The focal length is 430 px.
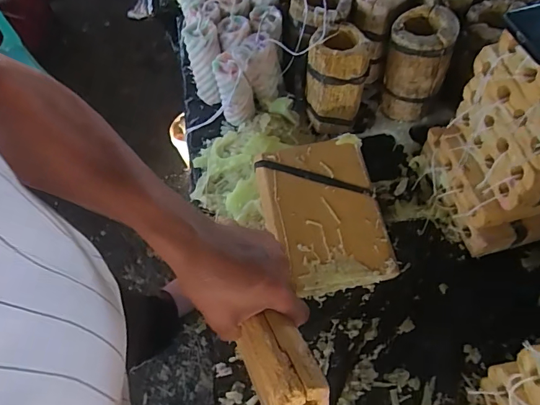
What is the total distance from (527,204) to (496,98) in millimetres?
138

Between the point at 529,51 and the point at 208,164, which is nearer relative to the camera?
the point at 529,51

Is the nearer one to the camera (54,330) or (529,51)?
(54,330)

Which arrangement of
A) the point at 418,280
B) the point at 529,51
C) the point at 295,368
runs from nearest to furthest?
the point at 295,368 < the point at 529,51 < the point at 418,280

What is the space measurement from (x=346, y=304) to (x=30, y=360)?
430mm

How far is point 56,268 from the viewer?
284mm

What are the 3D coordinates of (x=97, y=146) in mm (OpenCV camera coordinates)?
(-150, -49, 367)

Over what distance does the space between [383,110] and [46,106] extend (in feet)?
1.846

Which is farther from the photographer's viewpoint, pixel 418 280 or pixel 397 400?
pixel 418 280

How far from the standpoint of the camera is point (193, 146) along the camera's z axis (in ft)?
2.501

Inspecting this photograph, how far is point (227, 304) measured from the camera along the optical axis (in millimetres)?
363

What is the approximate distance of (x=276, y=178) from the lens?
62.5 centimetres

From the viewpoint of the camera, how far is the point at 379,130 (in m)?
0.743

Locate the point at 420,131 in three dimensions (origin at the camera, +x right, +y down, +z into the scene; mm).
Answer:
(260, -124, 746)

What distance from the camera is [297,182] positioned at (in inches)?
24.46

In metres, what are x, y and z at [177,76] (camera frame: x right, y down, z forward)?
(-0.444, -0.600, 2.022)

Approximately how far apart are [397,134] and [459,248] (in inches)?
8.69

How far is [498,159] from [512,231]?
12.8cm

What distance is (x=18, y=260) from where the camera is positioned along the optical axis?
0.250 meters

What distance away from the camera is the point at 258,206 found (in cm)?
64.6

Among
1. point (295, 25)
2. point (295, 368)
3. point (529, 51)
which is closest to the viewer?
point (295, 368)

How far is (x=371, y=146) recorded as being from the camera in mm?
743

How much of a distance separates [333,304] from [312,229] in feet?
0.357
